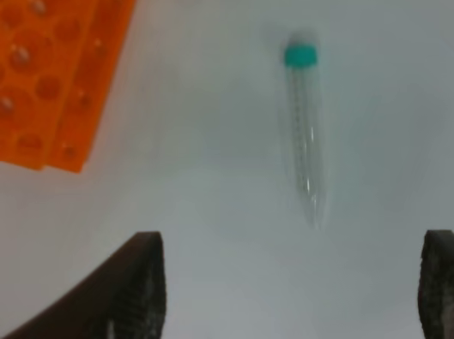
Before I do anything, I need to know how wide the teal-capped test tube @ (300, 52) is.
1.8 cm.
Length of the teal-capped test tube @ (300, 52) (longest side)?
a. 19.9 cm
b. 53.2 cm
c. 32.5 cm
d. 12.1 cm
d
